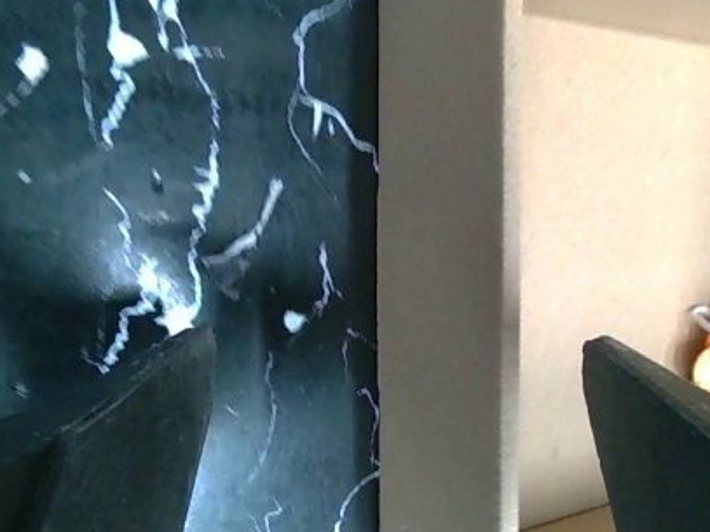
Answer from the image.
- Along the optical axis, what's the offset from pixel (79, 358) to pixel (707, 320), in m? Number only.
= 0.091
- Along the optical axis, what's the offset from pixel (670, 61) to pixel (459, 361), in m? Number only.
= -0.087
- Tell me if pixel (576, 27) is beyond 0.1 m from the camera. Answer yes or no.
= yes
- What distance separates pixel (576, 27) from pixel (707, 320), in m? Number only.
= 0.129
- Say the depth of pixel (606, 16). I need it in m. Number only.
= 0.217
